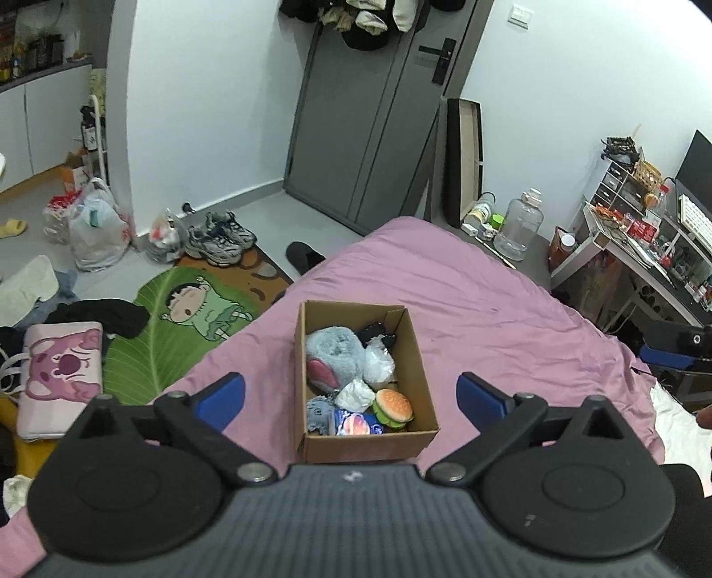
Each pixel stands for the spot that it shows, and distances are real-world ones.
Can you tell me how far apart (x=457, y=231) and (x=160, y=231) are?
1084mm

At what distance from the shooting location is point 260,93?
1253mm

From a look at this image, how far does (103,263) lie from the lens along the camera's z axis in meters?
1.033

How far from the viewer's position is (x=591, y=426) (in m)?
0.075

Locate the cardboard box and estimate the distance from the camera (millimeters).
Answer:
[422,391], 404 millimeters

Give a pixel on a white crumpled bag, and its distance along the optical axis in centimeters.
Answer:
(378, 362), 44.2 centimeters

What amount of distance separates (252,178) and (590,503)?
1.743 meters

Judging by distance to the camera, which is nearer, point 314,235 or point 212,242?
point 212,242

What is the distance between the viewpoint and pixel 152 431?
0.079 meters

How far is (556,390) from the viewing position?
53.9 centimetres

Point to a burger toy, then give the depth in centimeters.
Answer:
(394,407), 41.1 centimeters

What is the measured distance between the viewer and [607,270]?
3.033 ft

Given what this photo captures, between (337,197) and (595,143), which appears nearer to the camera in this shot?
(595,143)

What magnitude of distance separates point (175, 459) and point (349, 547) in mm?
41

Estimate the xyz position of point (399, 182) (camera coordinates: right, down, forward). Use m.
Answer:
(0.217, -0.522, 1.431)

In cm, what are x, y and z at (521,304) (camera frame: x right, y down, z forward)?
(40.6, 1.6, 72.1)

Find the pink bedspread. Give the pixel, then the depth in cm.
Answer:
[489,302], 69.7 cm

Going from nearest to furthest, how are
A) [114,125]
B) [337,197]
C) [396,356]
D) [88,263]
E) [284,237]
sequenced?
[396,356] → [114,125] → [88,263] → [284,237] → [337,197]

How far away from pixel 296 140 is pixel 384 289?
4.338 feet

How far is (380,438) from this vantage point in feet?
1.107

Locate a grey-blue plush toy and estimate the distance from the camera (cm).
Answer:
(331, 355), 42.7 cm

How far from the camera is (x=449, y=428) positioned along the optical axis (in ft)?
1.480
